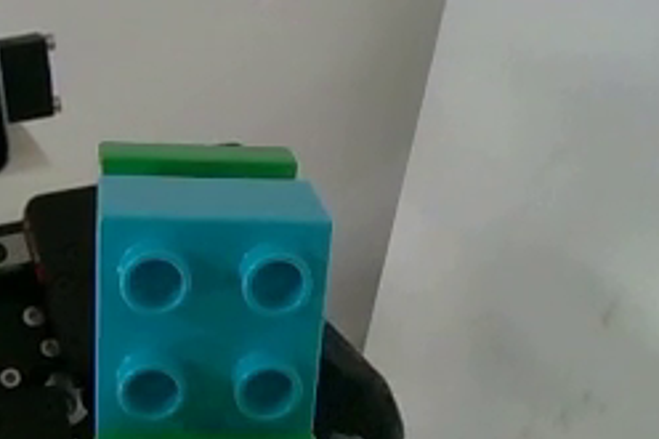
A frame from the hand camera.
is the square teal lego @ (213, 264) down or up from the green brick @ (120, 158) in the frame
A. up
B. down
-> B
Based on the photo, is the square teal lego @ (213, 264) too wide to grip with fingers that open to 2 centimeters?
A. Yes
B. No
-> A
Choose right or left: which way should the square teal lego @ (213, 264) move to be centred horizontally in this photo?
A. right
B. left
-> A
